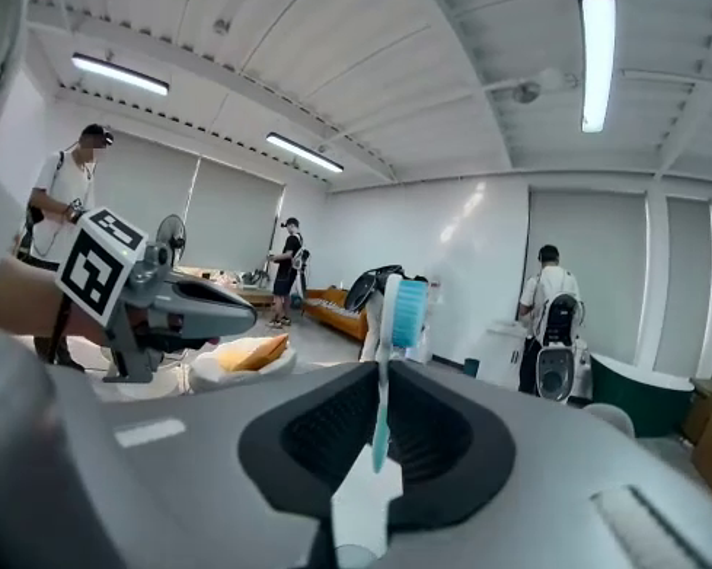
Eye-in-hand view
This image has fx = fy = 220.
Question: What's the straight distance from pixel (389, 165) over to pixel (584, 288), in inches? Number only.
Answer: 127.9

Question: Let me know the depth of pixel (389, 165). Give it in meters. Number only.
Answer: 3.191

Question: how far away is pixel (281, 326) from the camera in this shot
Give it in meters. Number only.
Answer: 3.441

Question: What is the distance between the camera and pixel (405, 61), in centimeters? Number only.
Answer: 115.6

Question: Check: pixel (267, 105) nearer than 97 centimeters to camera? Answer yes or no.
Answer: no

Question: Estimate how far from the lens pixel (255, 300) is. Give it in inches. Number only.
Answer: 141.1

